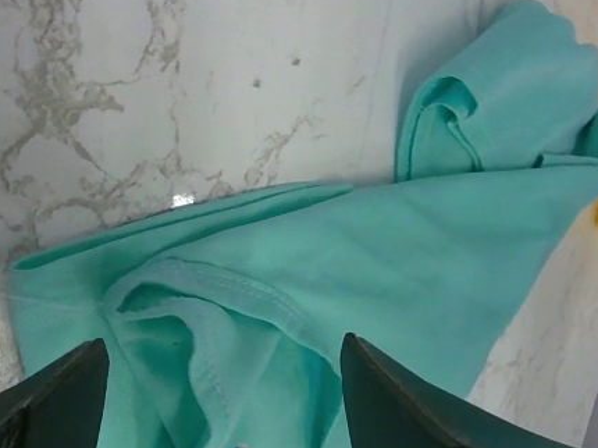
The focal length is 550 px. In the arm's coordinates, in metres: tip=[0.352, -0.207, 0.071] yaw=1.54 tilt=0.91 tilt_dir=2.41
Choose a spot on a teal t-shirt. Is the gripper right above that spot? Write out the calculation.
Teal t-shirt: pixel (388, 269)
Spot straight below the gripper: (141, 318)
Error right in the image: about 0.132 m
Error up in the image: about -0.001 m
Image right, in the arm's axes = (cos(yaw), sin(yaw)) = (cos(1.54), sin(1.54)) = (0.031, 1.000)
Image up, in the arm's axes = (-sin(yaw), cos(yaw)) = (-1.000, 0.031)
Move = error right * image right + error up * image up = 0.132 * (0.031, 1.000) + (-0.001) * (-1.000, 0.031) = (0.005, 0.132) m
New position = tip + move = (0.352, -0.207) + (0.005, 0.132) = (0.357, -0.075) m
Distance to move = sqrt(0.005^2 + 0.132^2) = 0.132 m
Lined up (within 0.02 m)? 0.132 >= 0.02, so no
